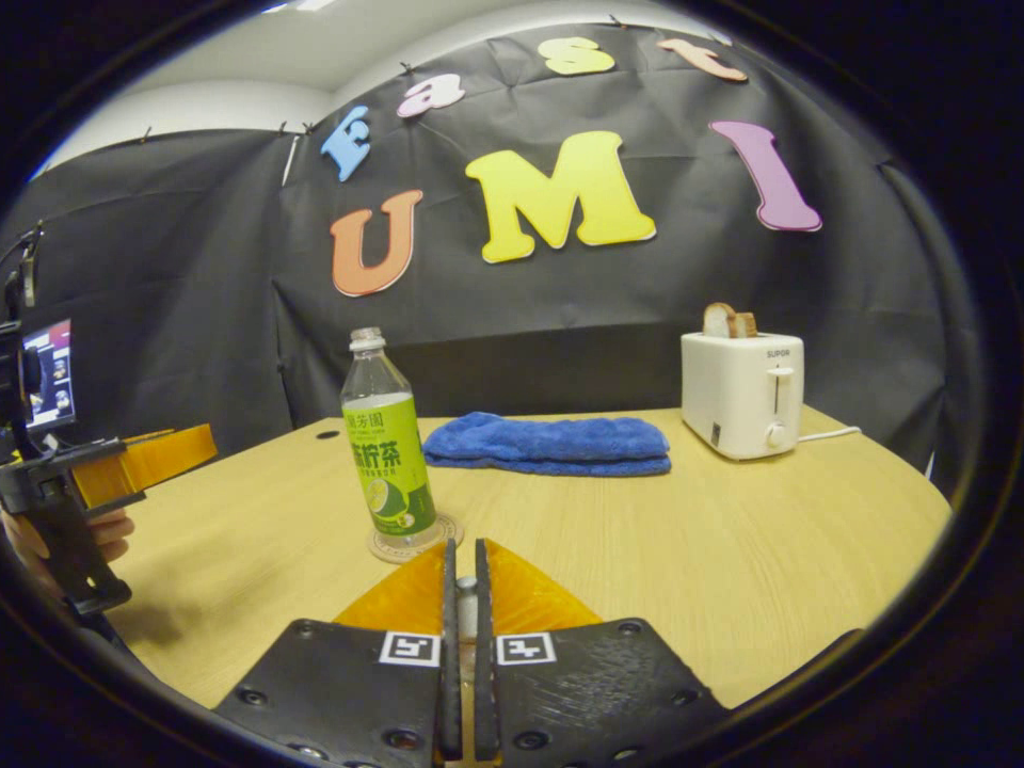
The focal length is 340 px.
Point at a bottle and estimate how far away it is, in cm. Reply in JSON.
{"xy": [378, 414], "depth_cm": 25.1}
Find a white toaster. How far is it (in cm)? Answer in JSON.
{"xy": [744, 371], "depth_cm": 30.4}
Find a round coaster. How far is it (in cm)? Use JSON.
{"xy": [383, 547], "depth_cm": 26.9}
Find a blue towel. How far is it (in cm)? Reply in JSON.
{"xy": [581, 446], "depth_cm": 40.3}
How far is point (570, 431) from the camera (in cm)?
45.7
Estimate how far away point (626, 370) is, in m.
0.604
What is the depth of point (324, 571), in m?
0.241
